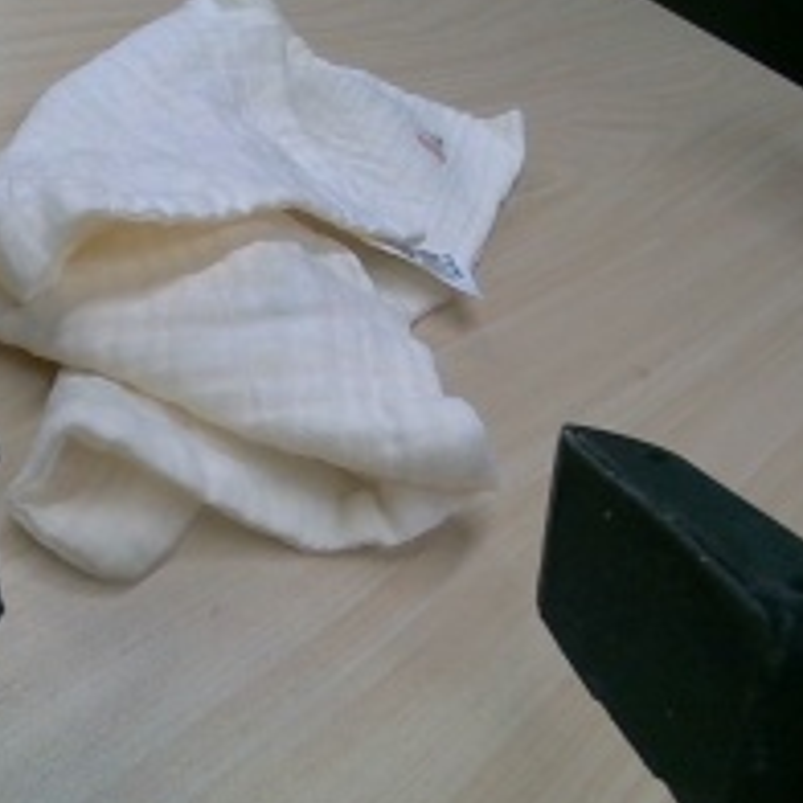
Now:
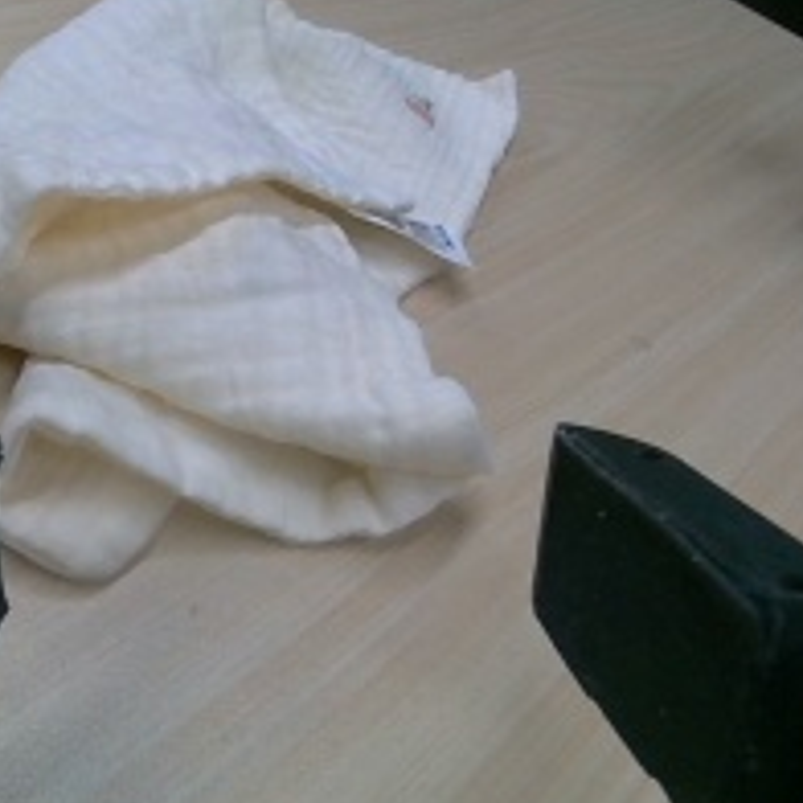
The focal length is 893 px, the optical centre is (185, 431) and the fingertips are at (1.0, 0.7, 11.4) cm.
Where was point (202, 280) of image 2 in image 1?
[227, 301]
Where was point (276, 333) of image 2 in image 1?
[296, 352]
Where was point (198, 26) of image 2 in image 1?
[222, 62]
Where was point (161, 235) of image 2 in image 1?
[188, 258]
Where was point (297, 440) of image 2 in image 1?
[313, 453]
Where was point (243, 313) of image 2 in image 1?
[265, 332]
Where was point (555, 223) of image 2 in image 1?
[559, 256]
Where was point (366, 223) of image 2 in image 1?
[380, 251]
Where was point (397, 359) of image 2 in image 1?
[410, 380]
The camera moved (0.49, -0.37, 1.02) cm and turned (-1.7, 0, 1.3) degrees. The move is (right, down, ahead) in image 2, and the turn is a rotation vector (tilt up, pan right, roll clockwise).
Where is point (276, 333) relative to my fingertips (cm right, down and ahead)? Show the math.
In image 1: (296, 352)
Lens distortion: small
Without the rotation = (296, 352) rotated by (1.7, 0, -1.3) degrees = (294, 323)
Parallax in x = 294 - 276 = 18 px
Pixels from centre = 294 - 185 = 109 px
Depth = (focal length × move right - pixels from centre × move ahead) / parallax = (893 × 0.49 - 109 × 1.02) / 18 = (437.57 - 111.18) / 18 = 326.39 / 18 = 18.1 cm
Right of the camera = (x - centre x) × depth / focal length = (276 - 185) × 18.1 / 893 = 1.8 cm
Down from the camera = (y - centre y) × depth / focal length = (333 - 431) × 18.1 / 893 = -2.0 cm
Offset = (right, down, depth) - fingertips = (1.8, -2.0, 18.1) - (1.0, 0.7, 11.4) = (0.8, -2.7, 6.7) cm
Between the fingers? no
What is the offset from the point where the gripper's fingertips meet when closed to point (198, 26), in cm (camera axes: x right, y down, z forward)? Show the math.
In image 1: (222, 62)
Lens distortion: small, but the point shifts too little to triangulate reliably
Depth by eye ≈ 27.8 cm
Right of the camera = (x - centre x) × depth / focal length = (198 - 185) × 27.8 / 893 = 0.4 cm
Down from the camera = (y - centre y) × depth / focal length = (26 - 431) × 27.8 / 893 = -12.6 cm
Offset = (right, down, depth) - fingertips = (0.4, -12.6, 27.8) - (1.0, 0.7, 11.4) = (-0.6, -13.3, 16.4) cm
Between the fingers? no
